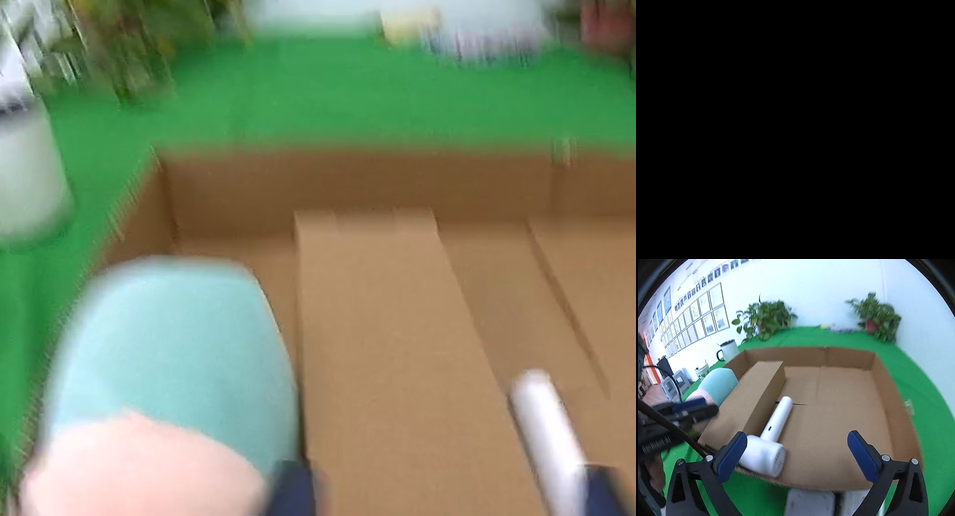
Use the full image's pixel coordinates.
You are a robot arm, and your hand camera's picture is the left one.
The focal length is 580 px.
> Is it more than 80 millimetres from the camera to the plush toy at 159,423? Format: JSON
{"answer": true}
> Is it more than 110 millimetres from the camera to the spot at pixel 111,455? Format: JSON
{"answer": true}
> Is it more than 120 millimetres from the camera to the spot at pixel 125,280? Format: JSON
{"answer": true}
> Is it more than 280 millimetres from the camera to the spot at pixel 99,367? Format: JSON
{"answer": false}
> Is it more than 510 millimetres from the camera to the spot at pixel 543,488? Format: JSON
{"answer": false}
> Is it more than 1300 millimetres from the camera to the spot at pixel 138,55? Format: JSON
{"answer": false}
